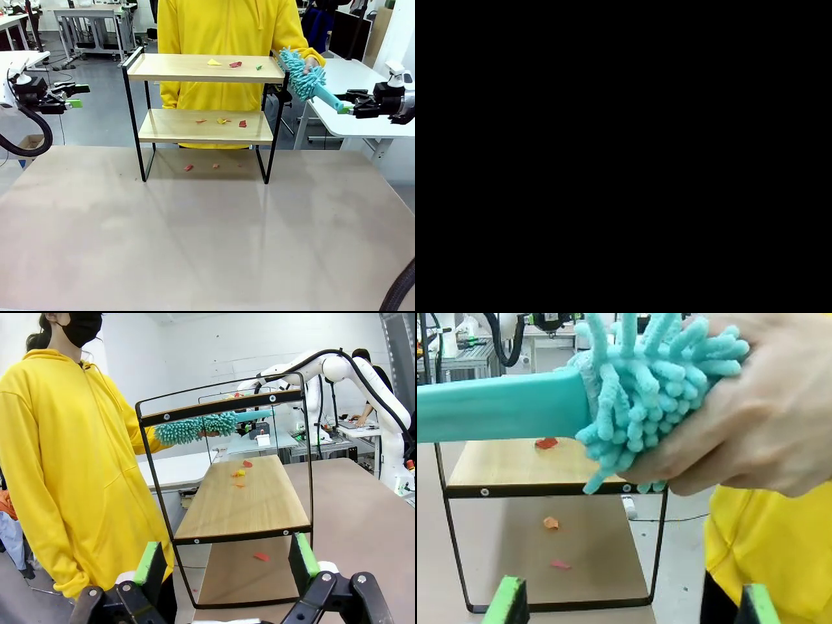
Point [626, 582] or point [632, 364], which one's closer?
point [632, 364]
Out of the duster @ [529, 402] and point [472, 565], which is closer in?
duster @ [529, 402]
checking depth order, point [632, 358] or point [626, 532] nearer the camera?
point [632, 358]
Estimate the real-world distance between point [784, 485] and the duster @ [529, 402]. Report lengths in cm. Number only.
12.0
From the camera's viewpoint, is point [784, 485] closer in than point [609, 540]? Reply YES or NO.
YES
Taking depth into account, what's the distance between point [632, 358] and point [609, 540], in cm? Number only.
40.4
